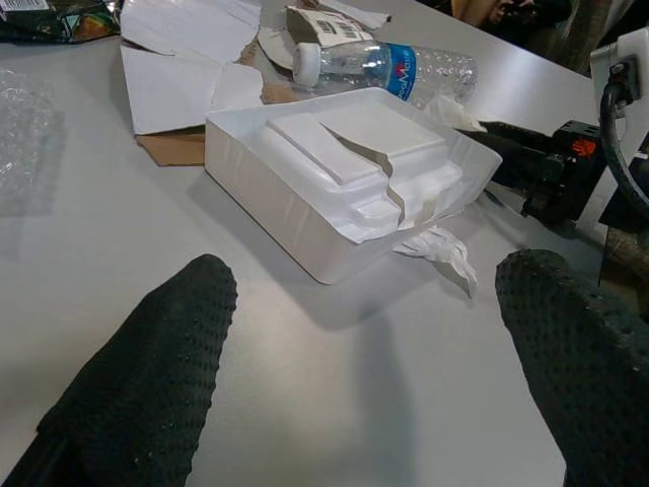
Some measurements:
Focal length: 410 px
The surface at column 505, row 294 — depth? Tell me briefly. Maybe 94 mm.
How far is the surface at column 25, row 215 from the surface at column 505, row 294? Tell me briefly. Estimated: 179 mm.
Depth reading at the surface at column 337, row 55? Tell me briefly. Approximately 325 mm.
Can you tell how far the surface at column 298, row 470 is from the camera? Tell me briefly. The surface at column 298, row 470 sits about 127 mm away.
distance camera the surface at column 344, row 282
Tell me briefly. It's about 188 mm away.
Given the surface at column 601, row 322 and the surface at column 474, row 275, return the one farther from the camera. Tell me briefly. The more distant is the surface at column 474, row 275.
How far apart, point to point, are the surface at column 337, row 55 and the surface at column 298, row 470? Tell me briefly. Straight line: 297 mm.
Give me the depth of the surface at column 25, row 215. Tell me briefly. Approximately 165 mm.
